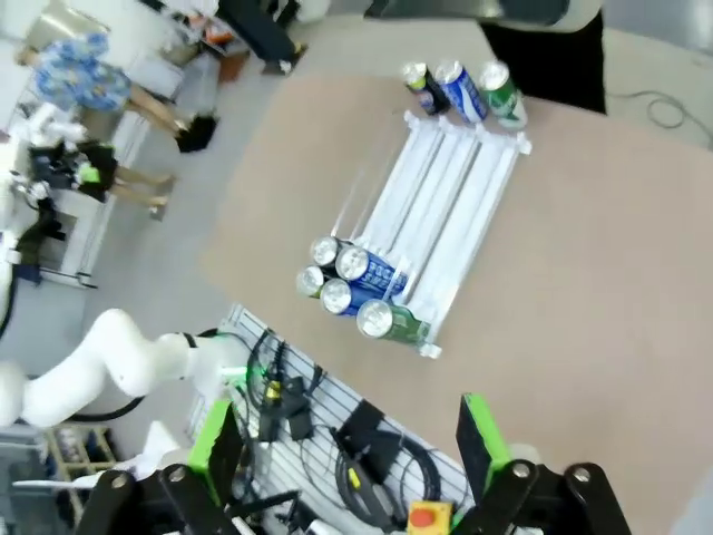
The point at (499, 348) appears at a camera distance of 570 millimetres.
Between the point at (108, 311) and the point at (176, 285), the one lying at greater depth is the point at (176, 285).
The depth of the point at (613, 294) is 491 millimetres.
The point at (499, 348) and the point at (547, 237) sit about 180 millimetres from each other.
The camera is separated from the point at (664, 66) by 1192 millimetres.
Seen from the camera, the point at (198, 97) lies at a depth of 2841 millimetres.
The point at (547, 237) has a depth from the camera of 562 millimetres.
